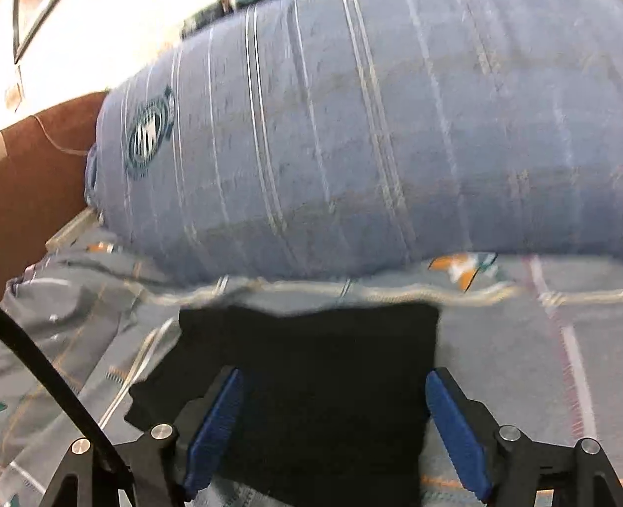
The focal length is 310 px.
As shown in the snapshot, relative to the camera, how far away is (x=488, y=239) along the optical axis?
0.33m

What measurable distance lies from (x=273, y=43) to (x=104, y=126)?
1.413 feet

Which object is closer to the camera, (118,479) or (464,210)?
(118,479)

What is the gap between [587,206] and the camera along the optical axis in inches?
10.36

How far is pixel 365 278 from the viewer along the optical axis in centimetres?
38.7

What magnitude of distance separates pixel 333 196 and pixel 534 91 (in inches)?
11.88

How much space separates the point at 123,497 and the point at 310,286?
33.9 centimetres

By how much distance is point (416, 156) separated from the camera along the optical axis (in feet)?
1.11

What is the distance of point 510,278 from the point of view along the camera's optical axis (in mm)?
284

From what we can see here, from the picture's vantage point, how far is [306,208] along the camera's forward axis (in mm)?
402

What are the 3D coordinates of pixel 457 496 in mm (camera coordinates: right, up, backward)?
(85, -142, -122)

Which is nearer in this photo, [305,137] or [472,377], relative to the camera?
[472,377]

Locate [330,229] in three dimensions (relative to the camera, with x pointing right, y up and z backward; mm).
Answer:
(25, 31, -401)

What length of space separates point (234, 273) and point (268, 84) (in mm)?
293

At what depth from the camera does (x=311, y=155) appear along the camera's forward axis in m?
0.38

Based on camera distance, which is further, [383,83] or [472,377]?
[383,83]

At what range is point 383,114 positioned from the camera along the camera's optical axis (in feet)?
1.12

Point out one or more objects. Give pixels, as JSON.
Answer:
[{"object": "black cable", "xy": [31, 359]}, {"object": "folded pants", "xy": [319, 394]}]
